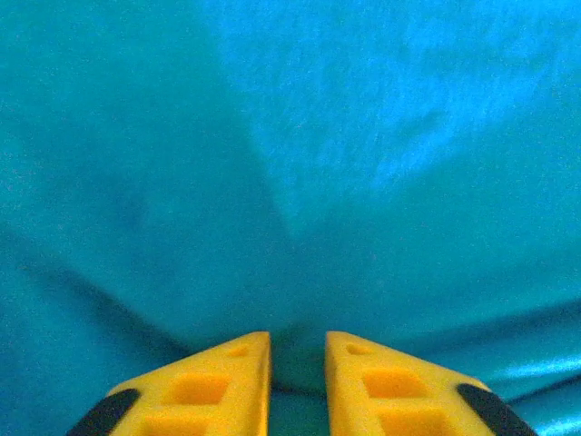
### depth from camera for the spot at <504, 208>
(Unit: cm)
9.3 cm

### Find the real distance, not the image one, between the spot at <465, 177> and the spot at <110, 213>. (Unit: cm)
9.1 cm

### What's the camera depth reading for the spot at <425, 348> (cm)?
9.7 cm

### Estimate the distance from the camera to the spot at <21, 21>. (Unit: cm)
8.4 cm

### The spot at <504, 208> to the spot at <147, 105>, how far (cm)?
9.5 cm

### Estimate the camera's range to the spot at <146, 203>. (Unit: cm)
8.9 cm

